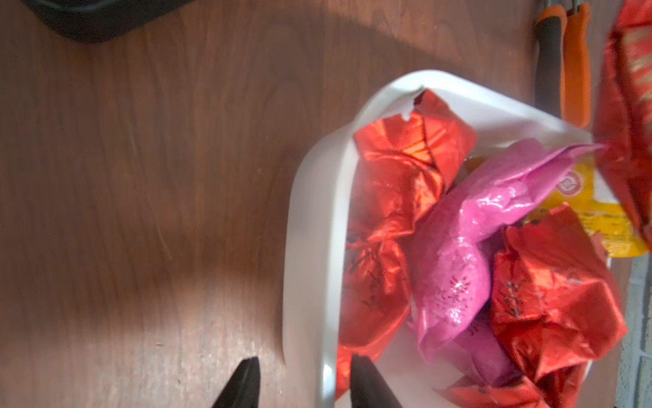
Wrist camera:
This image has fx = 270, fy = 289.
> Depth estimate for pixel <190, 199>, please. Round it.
It's 0.12 m away.
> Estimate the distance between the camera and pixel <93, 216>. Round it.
Approximately 0.10 m.
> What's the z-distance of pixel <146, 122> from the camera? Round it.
It's about 0.11 m away.
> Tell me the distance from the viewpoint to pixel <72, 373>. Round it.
The depth is 0.10 m.
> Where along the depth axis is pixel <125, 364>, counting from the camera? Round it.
Depth: 0.11 m.
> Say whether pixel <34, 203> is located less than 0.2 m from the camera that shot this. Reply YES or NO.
YES
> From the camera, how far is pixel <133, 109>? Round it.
0.11 m from the camera.
